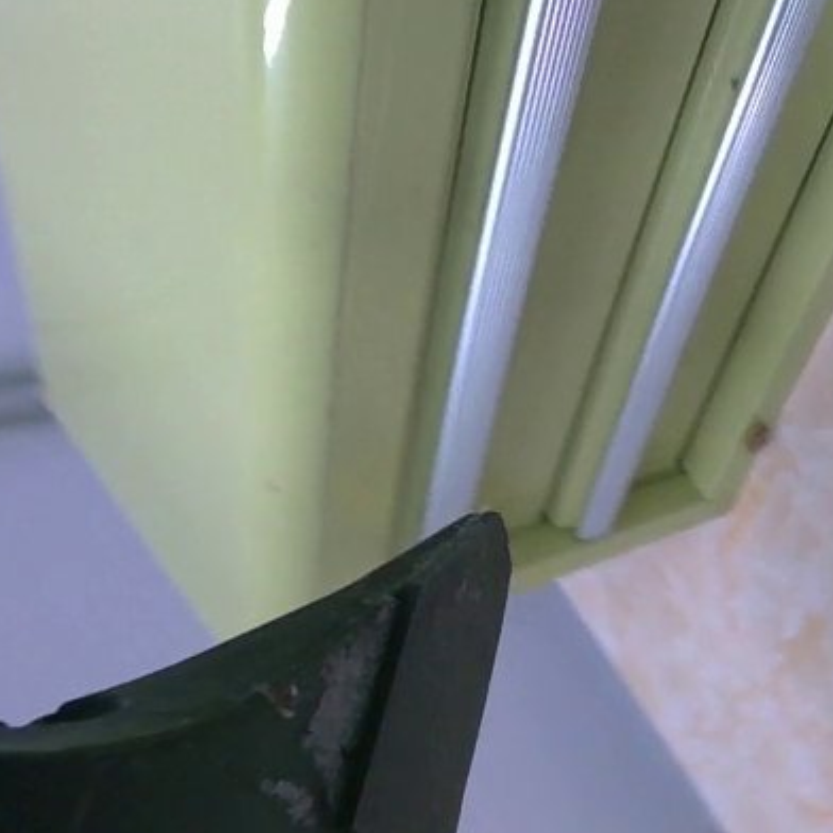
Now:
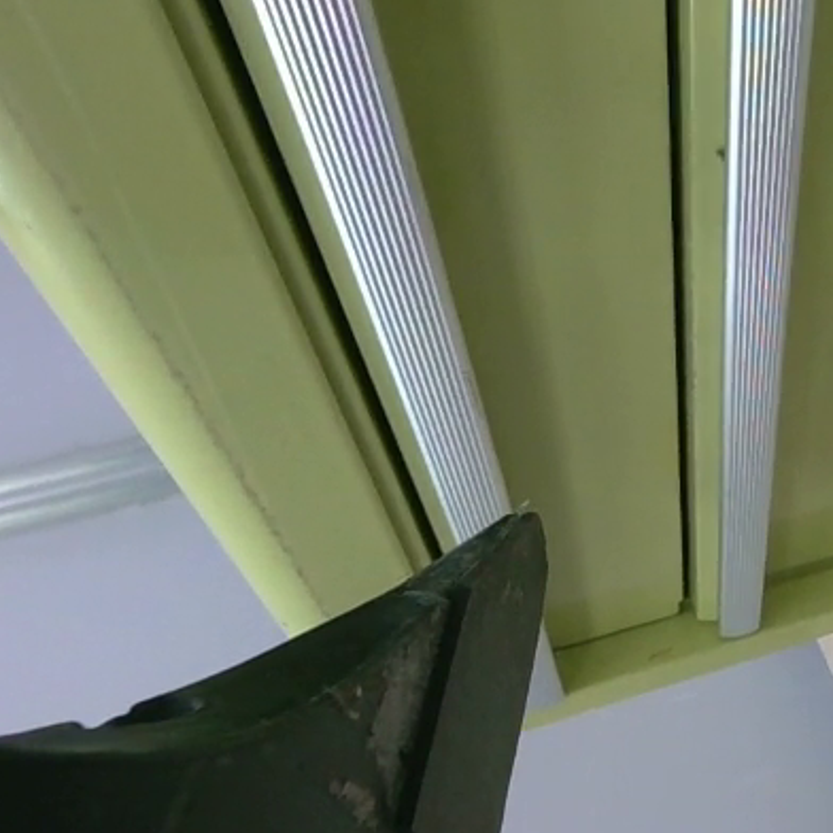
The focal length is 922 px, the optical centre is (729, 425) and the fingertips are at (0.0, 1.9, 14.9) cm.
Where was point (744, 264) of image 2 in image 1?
[715, 198]
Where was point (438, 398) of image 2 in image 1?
[493, 282]
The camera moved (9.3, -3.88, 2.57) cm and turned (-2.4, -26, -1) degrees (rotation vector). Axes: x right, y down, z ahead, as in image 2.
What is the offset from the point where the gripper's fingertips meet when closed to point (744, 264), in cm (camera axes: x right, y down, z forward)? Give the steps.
In image 1: (715, 198)
Lens distortion: small
With the camera's turn undone = (715, 198) rotated by (2.4, 26, 1) degrees = (1169, 133)
Parallax in x = 1169 - 744 = 425 px
Pixels from centre = 1169 - 729 = 440 px
Depth = (focal length * move right - pixels from centre * move ahead) / parallax = (922 * 9.3 - 440 * 2.57) / 425 = (8574.6 - 1130.8) / 425 = 7443.8 / 425 = 17.5 cm
Right of the camera = (x - centre x) * depth / focal length = (744 - 729) * 17.5 / 922 = 0.3 cm
Down from the camera = (y - centre y) * depth / focal length = (264 - 425) * 17.5 / 922 = -3.1 cm
Offset = (right, down, depth) - fingertips = (0.3, -3.1, 17.5) - (0.0, 1.9, 14.9) = (0.3, -5.0, 2.6) cm
Would closing now pinch that exact spot? no
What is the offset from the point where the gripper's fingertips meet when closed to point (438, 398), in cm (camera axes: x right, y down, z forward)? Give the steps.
In image 1: (493, 282)
Lens distortion: small
With the camera's turn undone = (493, 282) rotated by (2.4, 26, 1) degrees = (922, 243)
Parallax in x = 922 - 438 = 484 px
Pixels from centre = 922 - 729 = 193 px
Depth = (focal length * move right - pixels from centre * move ahead) / parallax = (922 * 9.3 - 193 * 2.57) / 484 = (8574.6 - 496.01) / 484 = 8078.59 / 484 = 16.7 cm
Right of the camera = (x - centre x) * depth / focal length = (438 - 729) * 16.7 / 922 = -5.3 cm
Down from the camera = (y - centre y) * depth / focal length = (398 - 425) * 16.7 / 922 = -0.5 cm
Offset = (right, down, depth) - fingertips = (-5.3, -0.5, 16.7) - (0.0, 1.9, 14.9) = (-5.3, -2.4, 1.8) cm
Would closing now pinch that exact spot? no
